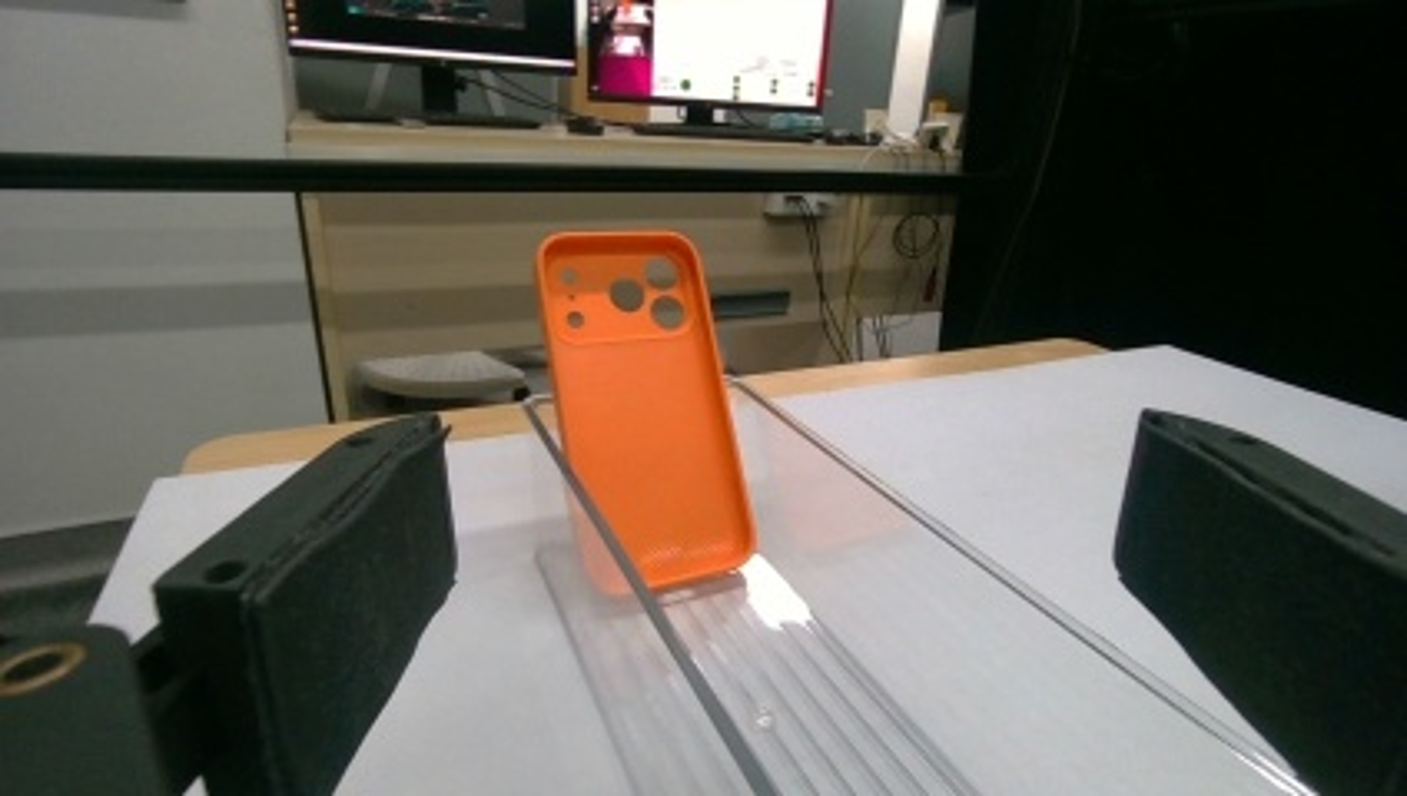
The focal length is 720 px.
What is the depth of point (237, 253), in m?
1.209
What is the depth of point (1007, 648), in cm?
27.1
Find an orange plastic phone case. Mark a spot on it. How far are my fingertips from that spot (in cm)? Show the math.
Where the fingertips would meet: at (771, 439), depth ≈ 11.2 cm
Orange plastic phone case: at (622, 293), depth ≈ 32.1 cm
Ahead = object depth − fingertip depth = 32.1 − 11.2 = 20.9 cm
Right of the fingertips ≈ -4.7 cm
Down from the fingertips ≈ -5.3 cm
Total distance = √(ahead² + right² + down²) = √(20.9² + (-4.7)² + (-5.3)²) = 22.1 cm
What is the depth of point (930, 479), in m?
0.408
